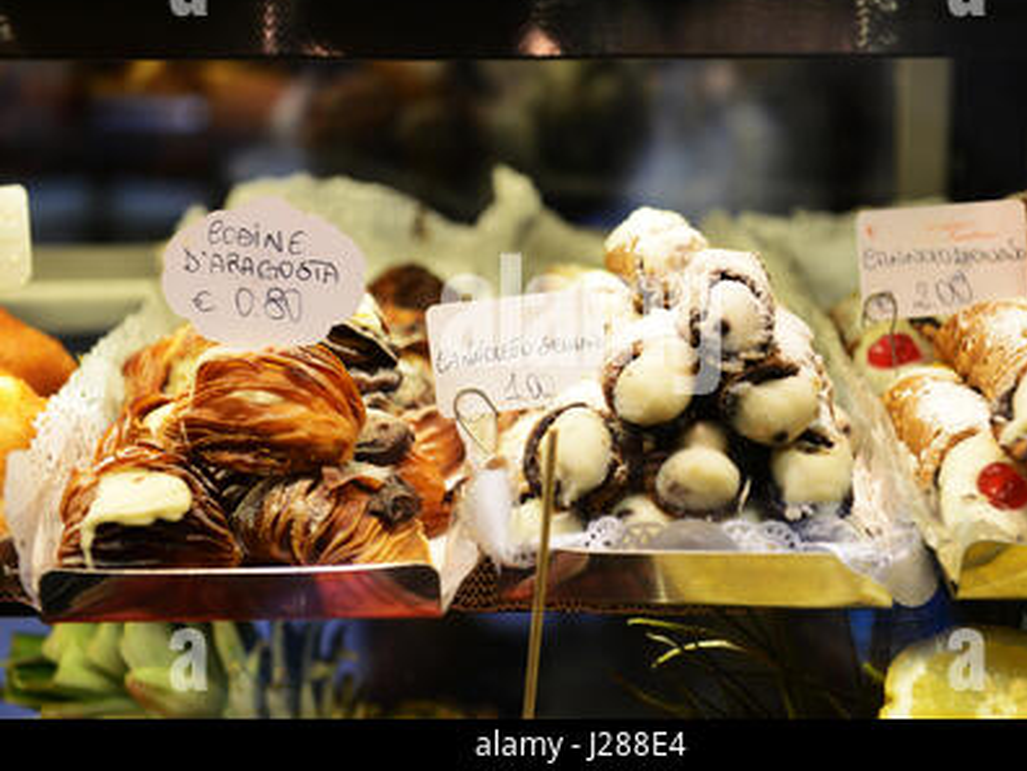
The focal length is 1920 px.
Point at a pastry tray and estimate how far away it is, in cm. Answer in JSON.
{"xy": [242, 595], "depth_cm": 74.2}
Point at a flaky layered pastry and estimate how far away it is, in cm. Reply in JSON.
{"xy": [268, 411], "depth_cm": 75.8}
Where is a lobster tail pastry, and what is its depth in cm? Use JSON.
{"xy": [143, 515], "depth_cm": 74.7}
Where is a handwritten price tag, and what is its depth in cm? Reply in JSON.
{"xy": [263, 276], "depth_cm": 78.3}
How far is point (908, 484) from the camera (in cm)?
78.1
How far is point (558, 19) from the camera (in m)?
0.788
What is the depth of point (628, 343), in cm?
75.1
